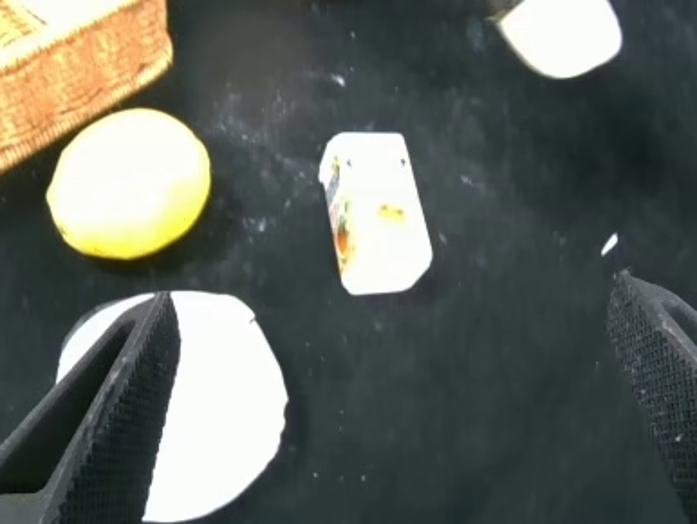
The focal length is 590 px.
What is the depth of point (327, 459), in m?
0.29
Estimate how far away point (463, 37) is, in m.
0.43
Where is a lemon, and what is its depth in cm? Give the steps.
Position in the image: (127, 196)
Edge pixels: (54, 222), (203, 148)
Apparent size = sqrt((203 - 54)^2 + (222 - 148)^2) = 166 px
Actual size ≈ 7.8 cm
Depth = focal length * actual size / apparent size = 590 * 7.8 / 166 = 27.7 cm
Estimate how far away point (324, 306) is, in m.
0.32
